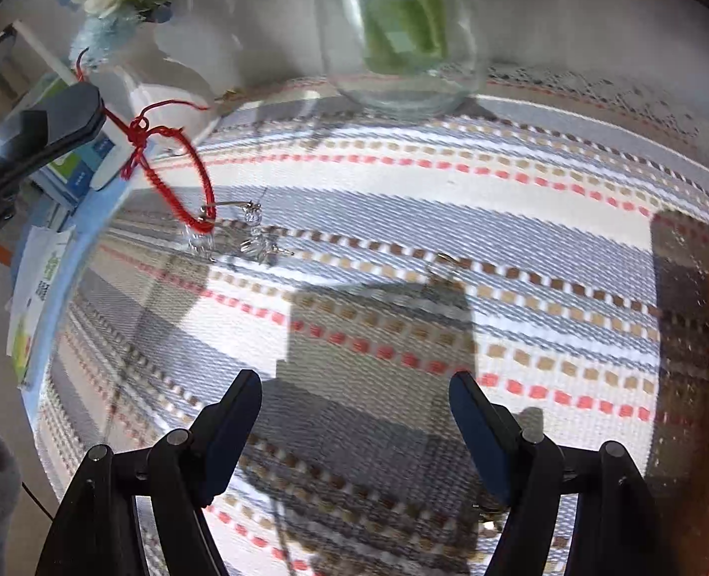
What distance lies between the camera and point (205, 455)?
2.54 inches

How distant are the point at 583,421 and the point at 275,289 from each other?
184 millimetres

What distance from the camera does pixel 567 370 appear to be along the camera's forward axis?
0.381 feet

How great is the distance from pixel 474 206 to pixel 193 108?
314mm

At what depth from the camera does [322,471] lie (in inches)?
5.14

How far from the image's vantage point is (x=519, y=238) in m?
0.151

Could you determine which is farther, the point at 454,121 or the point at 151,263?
the point at 151,263

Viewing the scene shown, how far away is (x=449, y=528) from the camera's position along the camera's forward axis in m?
0.102

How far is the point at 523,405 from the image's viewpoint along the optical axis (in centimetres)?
11.7

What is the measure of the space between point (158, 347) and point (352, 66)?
263mm

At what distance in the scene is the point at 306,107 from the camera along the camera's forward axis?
26.6cm

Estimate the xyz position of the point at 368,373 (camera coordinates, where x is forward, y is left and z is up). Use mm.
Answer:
(146, -7, -42)

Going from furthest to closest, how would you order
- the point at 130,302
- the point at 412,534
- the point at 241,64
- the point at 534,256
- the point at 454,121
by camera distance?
1. the point at 241,64
2. the point at 130,302
3. the point at 454,121
4. the point at 534,256
5. the point at 412,534

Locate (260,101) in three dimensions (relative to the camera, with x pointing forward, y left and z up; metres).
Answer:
(0.308, 0.113, 0.224)

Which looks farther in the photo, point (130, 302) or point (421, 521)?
point (130, 302)

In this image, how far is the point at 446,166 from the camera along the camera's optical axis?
0.185 metres

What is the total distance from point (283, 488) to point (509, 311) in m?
0.146

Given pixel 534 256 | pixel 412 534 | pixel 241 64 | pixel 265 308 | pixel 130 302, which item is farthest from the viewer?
pixel 241 64

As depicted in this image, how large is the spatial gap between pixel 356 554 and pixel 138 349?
21.5 cm

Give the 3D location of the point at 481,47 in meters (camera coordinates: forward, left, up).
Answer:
(0.204, -0.119, 0.227)

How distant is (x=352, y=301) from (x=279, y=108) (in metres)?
0.247

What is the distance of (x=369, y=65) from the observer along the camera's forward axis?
0.630 feet

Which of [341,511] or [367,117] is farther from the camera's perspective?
[367,117]
